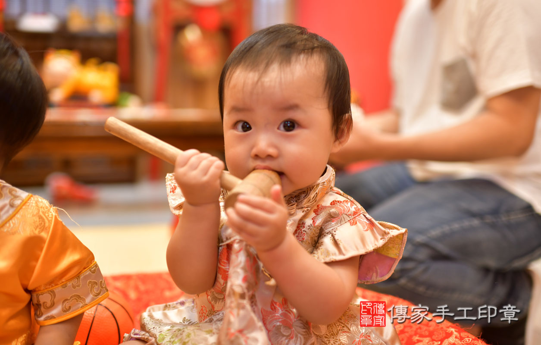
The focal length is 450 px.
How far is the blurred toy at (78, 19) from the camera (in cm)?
365.2
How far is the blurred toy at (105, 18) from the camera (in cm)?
373.4
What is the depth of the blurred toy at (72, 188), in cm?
289.5
